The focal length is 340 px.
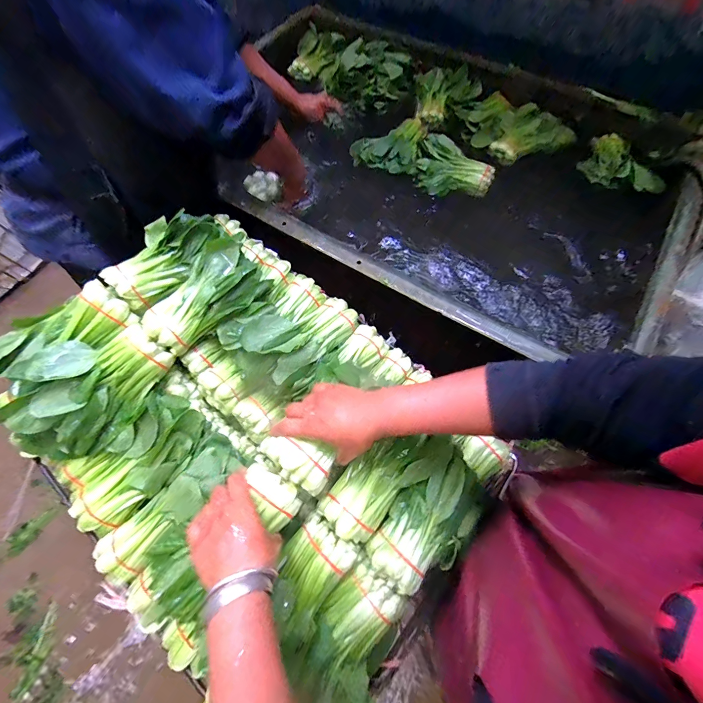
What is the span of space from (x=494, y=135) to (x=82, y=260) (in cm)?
103.7

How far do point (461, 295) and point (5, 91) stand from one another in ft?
2.684

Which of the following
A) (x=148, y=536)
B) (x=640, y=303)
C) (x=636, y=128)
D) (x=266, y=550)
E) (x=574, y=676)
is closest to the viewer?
(x=574, y=676)

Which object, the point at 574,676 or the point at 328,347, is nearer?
the point at 574,676

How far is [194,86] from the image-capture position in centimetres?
51.3

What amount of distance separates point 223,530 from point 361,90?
118.2cm

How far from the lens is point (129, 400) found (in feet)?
1.812

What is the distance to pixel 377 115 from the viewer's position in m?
0.967

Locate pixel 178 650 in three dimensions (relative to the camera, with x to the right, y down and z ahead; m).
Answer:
(-0.234, 0.404, 0.452)

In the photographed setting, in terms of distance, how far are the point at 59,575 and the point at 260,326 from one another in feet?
4.645

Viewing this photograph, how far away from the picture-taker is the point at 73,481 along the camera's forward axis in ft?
1.821

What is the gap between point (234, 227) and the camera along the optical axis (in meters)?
0.708

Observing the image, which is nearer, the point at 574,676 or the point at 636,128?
the point at 574,676

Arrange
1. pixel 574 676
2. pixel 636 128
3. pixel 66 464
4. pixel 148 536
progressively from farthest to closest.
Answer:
pixel 636 128
pixel 66 464
pixel 148 536
pixel 574 676

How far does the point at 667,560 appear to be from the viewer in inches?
8.10

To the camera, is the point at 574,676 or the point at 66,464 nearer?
the point at 574,676

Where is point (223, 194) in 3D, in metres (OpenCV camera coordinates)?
(-0.283, -0.347, 0.739)

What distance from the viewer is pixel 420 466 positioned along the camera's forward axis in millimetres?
460

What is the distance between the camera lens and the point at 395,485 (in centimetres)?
46.0

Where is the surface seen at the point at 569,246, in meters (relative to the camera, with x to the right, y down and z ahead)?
(0.498, -0.239, 0.766)

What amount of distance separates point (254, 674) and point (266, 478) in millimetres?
196

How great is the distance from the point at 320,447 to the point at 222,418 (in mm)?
281

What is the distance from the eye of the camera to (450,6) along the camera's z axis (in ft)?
3.167
